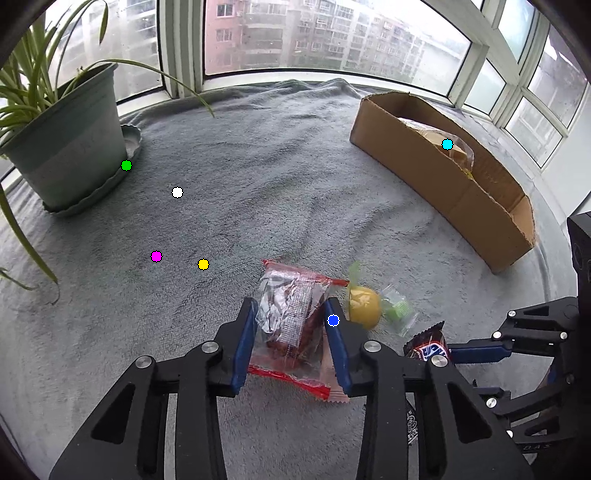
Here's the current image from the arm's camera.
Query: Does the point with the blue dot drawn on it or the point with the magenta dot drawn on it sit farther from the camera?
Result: point with the magenta dot drawn on it
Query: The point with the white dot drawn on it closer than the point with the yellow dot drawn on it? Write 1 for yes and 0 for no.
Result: 0
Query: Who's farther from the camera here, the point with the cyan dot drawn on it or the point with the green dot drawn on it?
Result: point with the cyan dot drawn on it
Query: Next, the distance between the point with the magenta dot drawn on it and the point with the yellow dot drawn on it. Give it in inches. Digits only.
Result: 1.5
